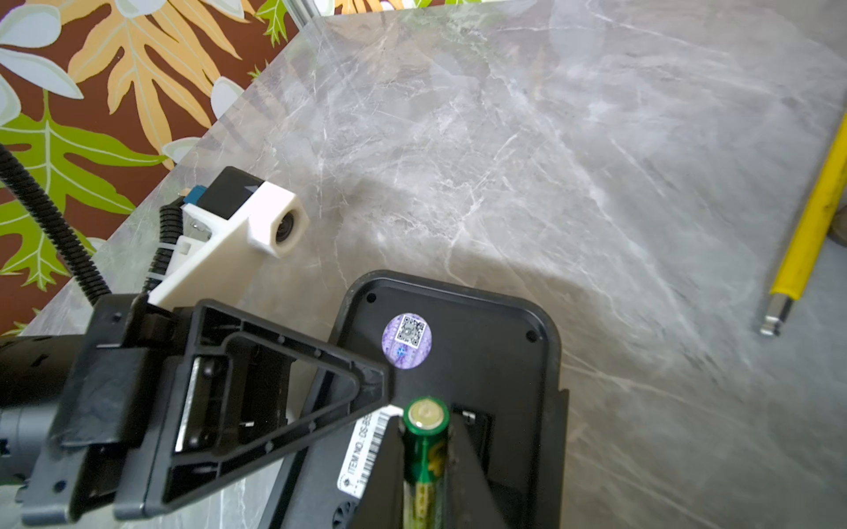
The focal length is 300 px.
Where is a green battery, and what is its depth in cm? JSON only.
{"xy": [425, 415], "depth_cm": 8.2}
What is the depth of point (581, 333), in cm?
15.7
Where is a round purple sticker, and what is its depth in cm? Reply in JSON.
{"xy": [407, 335], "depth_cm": 15.4}
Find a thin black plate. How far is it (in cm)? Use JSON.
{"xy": [489, 368], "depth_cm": 13.6}
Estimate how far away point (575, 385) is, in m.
0.148
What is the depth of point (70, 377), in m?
0.096
